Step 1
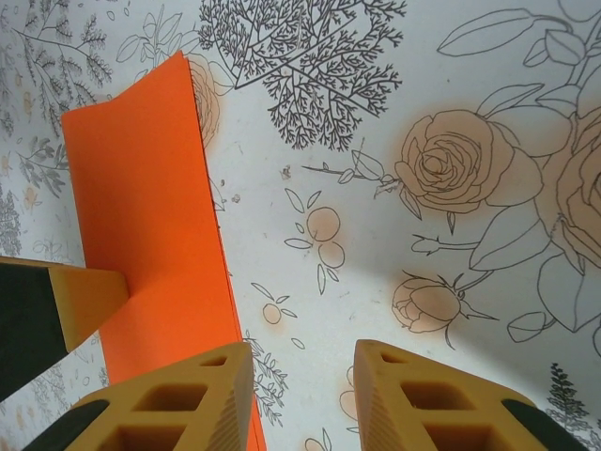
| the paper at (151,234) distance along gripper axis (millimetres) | 84 |
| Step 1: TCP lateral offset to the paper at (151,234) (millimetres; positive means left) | 71 |
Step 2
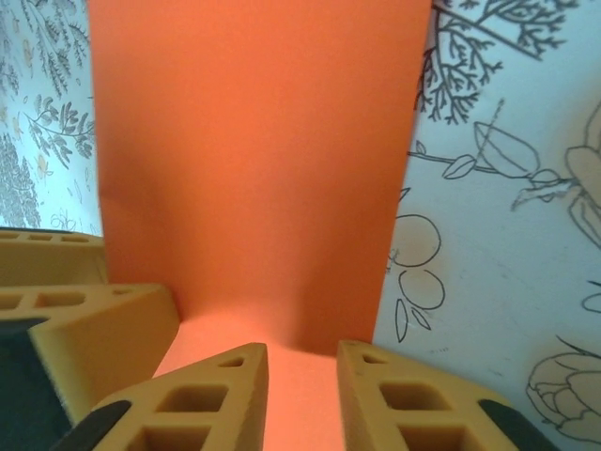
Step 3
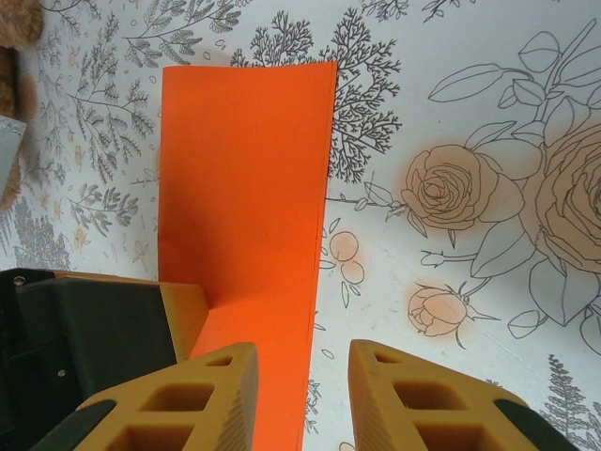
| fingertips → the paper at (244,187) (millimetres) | 92 |
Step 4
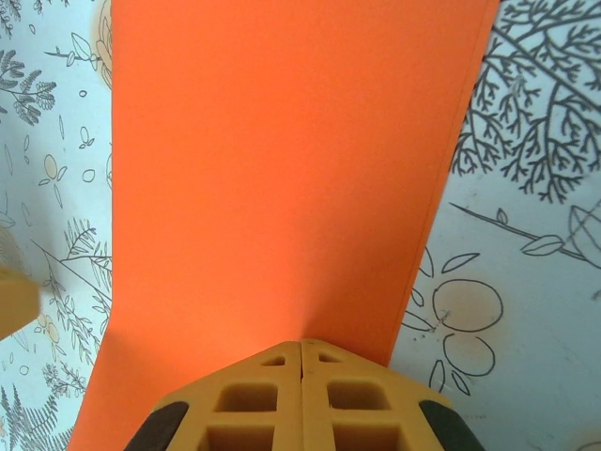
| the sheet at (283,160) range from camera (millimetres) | 84 |
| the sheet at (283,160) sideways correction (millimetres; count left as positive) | 5 |
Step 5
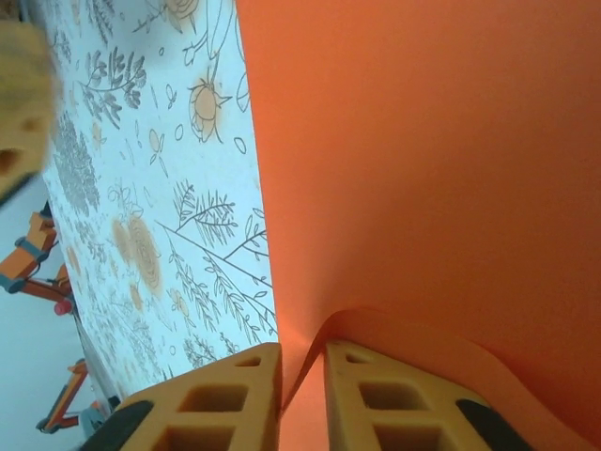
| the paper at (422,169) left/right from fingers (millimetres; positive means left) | -20 |
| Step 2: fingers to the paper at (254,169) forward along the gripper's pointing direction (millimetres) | 20 |
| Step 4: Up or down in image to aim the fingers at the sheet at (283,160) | up |
